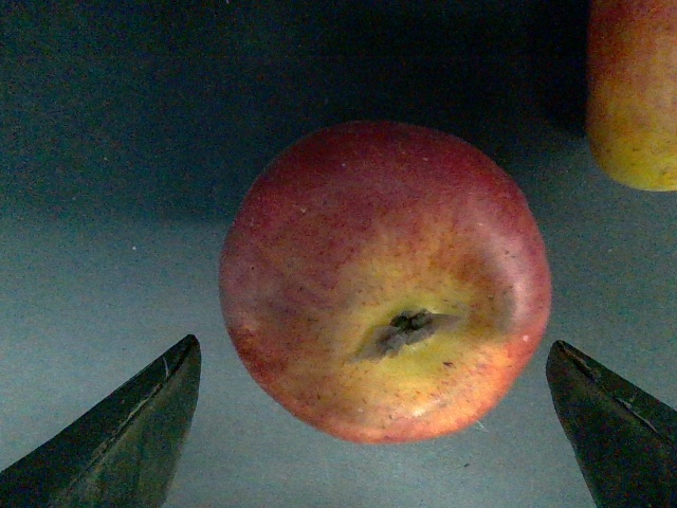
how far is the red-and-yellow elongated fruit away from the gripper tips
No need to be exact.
89 mm
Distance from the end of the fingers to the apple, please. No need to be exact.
30 mm
